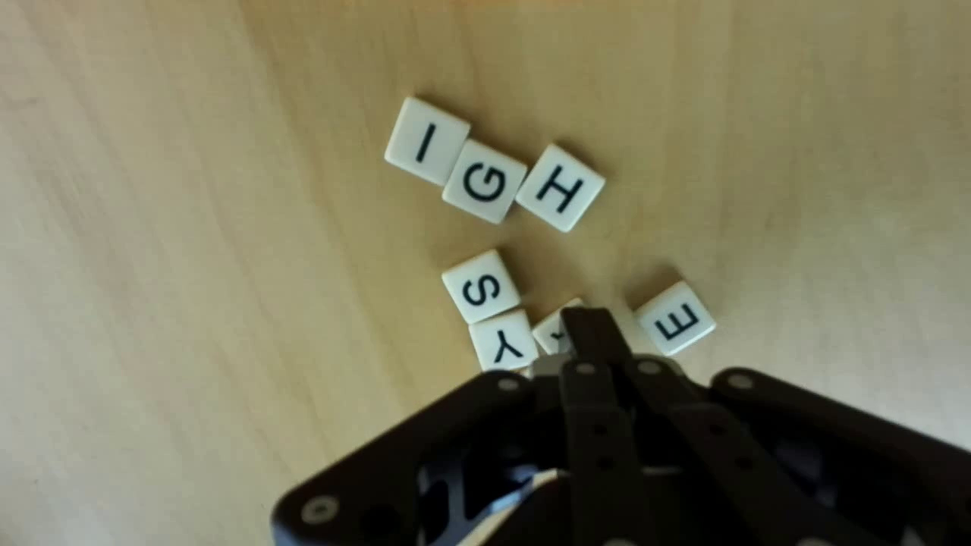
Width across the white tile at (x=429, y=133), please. 1.9 centimeters.
